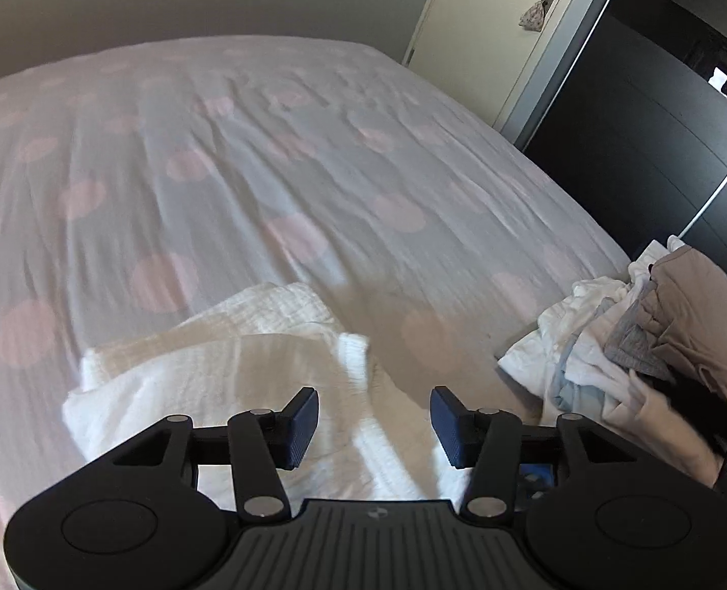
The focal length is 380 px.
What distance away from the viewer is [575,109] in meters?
1.41

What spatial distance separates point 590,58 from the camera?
4.088 ft

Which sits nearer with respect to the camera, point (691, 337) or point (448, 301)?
point (691, 337)

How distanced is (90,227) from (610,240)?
89.0cm

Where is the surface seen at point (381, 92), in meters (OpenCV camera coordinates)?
(0.038, -0.466, 0.787)

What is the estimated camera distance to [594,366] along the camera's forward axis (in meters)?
0.28

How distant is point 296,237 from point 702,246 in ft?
5.24

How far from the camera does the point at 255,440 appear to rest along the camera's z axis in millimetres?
84

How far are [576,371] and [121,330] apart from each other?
0.40 metres

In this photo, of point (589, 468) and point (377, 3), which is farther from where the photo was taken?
point (377, 3)

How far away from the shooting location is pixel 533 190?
68.5 centimetres

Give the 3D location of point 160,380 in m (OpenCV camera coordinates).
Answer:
(-0.113, 0.046, 0.186)

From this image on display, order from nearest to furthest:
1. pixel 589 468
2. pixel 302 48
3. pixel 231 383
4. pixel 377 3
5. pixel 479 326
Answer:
1. pixel 589 468
2. pixel 231 383
3. pixel 479 326
4. pixel 302 48
5. pixel 377 3

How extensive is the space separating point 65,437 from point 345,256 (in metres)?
0.33

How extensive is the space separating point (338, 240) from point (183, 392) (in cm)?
27.4

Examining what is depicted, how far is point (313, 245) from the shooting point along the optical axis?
409 millimetres

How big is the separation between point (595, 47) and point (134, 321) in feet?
6.29

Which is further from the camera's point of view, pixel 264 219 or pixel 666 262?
pixel 264 219

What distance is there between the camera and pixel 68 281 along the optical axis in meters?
0.29

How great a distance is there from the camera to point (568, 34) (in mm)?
1230

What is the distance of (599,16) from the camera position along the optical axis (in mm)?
1107

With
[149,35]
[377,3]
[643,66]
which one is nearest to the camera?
[643,66]

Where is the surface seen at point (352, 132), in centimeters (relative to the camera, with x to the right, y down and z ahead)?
(-2.1, -27.5, 60.3)
